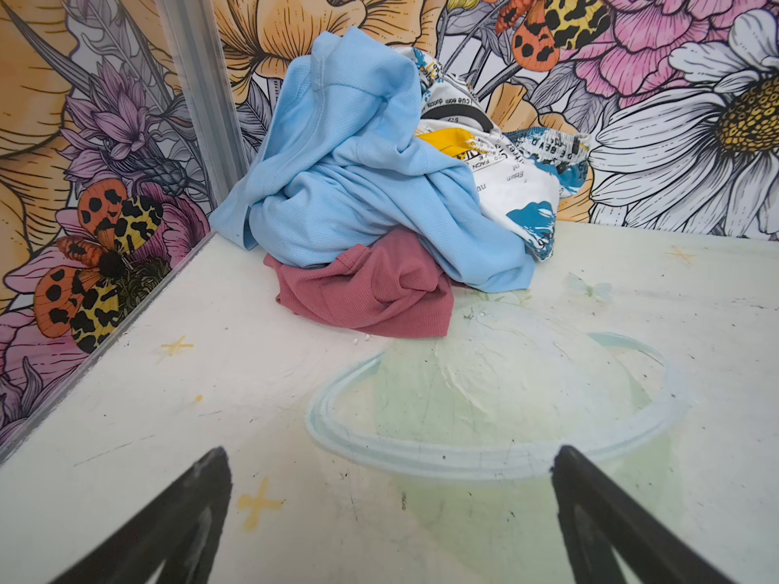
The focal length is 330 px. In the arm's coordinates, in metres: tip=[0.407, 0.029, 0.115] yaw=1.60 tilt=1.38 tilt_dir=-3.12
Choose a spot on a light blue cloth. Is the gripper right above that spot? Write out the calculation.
Light blue cloth: at (343, 166)
Where the gripper would land: (384, 579)
Gap right in the picture: about -0.037 m
Gap up in the picture: about 0.213 m
Picture right, in the arm's axes = (cos(yaw), sin(yaw)) = (cos(1.60), sin(1.60)) = (-0.029, 1.000)
Picture up, in the arm's axes = (-sin(yaw), cos(yaw)) = (-1.000, -0.029)
Move = gap right * picture right + gap up * picture up = -0.037 * (-0.029, 1.000) + 0.213 * (-1.000, -0.029) = (-0.212, -0.043) m
New position = tip + move = (0.407, 0.029) + (-0.212, -0.043) = (0.195, -0.014) m
Distance to move = sqrt((-0.212)^2 + (-0.043)^2) = 0.216 m
Lined up (within 0.02 m)? 0.216 >= 0.02, so no
